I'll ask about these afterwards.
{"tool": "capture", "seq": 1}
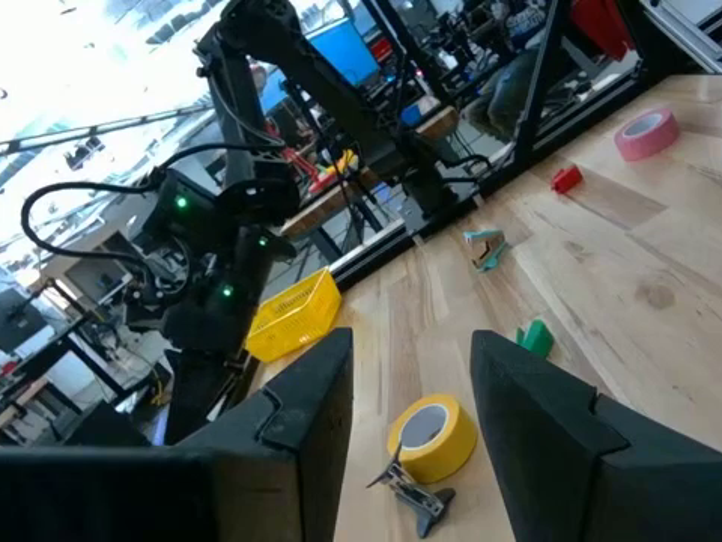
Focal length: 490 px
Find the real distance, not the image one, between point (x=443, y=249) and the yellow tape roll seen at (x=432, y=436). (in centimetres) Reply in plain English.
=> Point (x=443, y=249) and the yellow tape roll seen at (x=432, y=436) are 36.5 centimetres apart.
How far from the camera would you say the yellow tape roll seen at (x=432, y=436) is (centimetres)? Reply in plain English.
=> The depth of the yellow tape roll seen at (x=432, y=436) is 34.1 centimetres.
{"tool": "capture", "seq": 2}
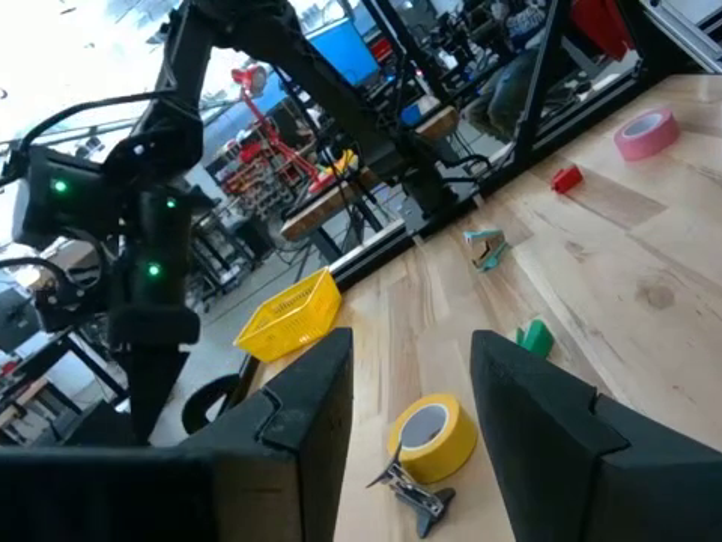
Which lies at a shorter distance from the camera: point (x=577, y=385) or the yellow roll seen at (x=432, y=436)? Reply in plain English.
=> Between point (x=577, y=385) and the yellow roll seen at (x=432, y=436), the one more in the foreground is point (x=577, y=385).
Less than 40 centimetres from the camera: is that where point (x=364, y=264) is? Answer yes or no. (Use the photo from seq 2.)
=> No.
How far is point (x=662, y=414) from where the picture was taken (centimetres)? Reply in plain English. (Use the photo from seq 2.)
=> Along the camera's viewing axis, point (x=662, y=414) is 26.7 centimetres out.
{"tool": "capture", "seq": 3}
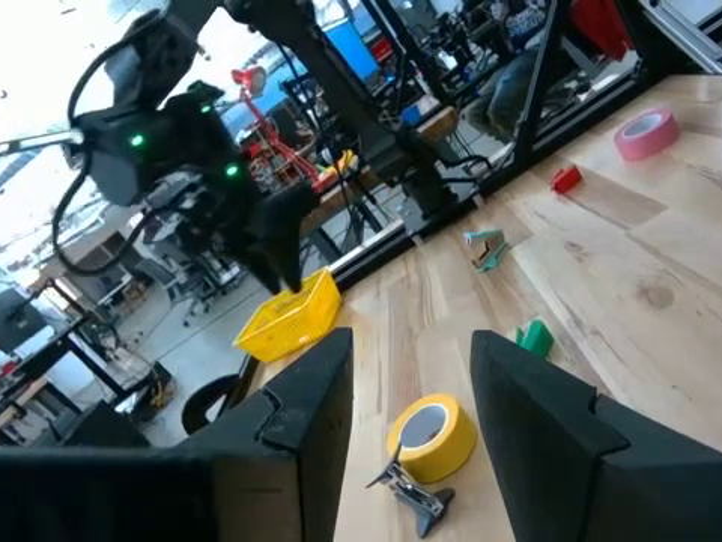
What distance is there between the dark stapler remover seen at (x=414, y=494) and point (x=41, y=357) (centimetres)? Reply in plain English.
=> The Euclidean distance from the dark stapler remover seen at (x=414, y=494) to point (x=41, y=357) measures 402.4 centimetres.
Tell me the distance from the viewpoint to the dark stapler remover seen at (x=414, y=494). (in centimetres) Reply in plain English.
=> The estimated depth of the dark stapler remover seen at (x=414, y=494) from the camera is 32.3 centimetres.
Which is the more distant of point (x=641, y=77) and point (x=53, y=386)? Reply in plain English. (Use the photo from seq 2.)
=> Depth comparison of point (x=641, y=77) and point (x=53, y=386): the farther is point (x=53, y=386).
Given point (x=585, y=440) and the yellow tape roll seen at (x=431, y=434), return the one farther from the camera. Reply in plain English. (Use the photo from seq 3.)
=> Out of point (x=585, y=440) and the yellow tape roll seen at (x=431, y=434), the one further from the camera is the yellow tape roll seen at (x=431, y=434).
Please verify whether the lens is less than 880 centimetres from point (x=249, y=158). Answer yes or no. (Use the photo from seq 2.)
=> Yes.
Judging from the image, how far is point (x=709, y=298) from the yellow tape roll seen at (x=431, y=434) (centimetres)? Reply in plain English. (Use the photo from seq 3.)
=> The real-world distance between point (x=709, y=298) and the yellow tape roll seen at (x=431, y=434) is approximately 20.6 centimetres.
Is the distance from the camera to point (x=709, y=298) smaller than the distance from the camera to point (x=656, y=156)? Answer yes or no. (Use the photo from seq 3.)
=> Yes.
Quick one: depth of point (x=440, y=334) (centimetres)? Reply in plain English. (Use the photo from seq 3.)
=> Measured from the camera, point (x=440, y=334) is 49.3 centimetres away.
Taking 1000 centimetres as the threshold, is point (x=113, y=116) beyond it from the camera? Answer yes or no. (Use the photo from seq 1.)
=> No.
